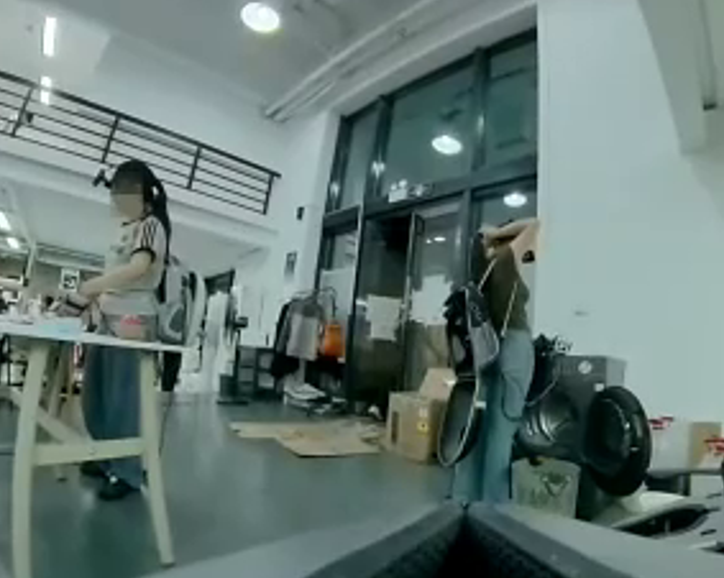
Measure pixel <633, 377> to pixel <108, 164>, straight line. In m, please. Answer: Just about 6.4m.
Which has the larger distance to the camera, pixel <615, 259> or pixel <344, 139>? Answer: Pixel <344, 139> is the farther one.
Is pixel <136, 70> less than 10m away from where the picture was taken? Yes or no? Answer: Yes.
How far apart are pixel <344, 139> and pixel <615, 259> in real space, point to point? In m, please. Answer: I get 4.7m.
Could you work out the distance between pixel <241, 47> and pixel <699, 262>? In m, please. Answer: My estimate is 6.5m.
